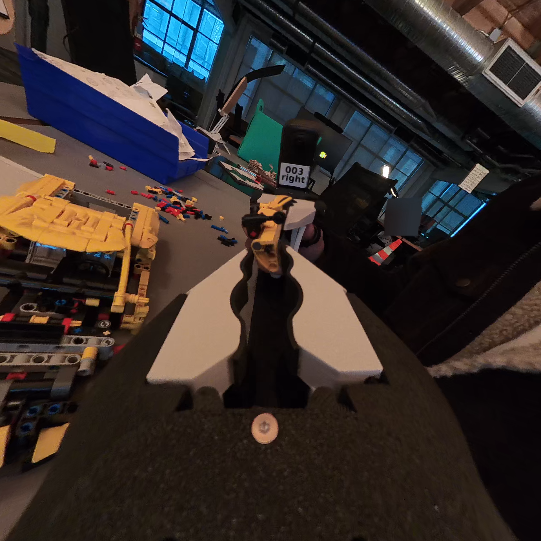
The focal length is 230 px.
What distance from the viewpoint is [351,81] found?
484.6 cm

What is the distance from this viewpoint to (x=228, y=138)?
2.500 metres

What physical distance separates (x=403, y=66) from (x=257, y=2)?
3.084 metres

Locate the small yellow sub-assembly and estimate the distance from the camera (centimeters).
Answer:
(268,234), 14.4 centimeters

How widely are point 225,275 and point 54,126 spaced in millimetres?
583

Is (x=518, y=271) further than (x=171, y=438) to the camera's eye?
Yes

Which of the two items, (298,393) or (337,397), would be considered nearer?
(337,397)

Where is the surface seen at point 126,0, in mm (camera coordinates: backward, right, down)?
(-1127, -713, -1342)

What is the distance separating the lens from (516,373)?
17.8 cm

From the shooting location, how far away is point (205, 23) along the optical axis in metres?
4.944

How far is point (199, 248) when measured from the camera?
0.356 meters

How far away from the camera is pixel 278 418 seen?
0.170 ft

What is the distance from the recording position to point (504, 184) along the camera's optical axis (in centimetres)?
464.8

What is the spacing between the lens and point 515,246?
24.6cm

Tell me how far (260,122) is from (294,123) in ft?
3.935

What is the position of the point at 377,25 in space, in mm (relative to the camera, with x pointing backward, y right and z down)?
(-3596, 1703, -3886)

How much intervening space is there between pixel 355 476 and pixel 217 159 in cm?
108.6

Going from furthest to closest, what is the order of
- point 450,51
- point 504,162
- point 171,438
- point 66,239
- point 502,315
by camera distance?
point 504,162, point 450,51, point 502,315, point 66,239, point 171,438
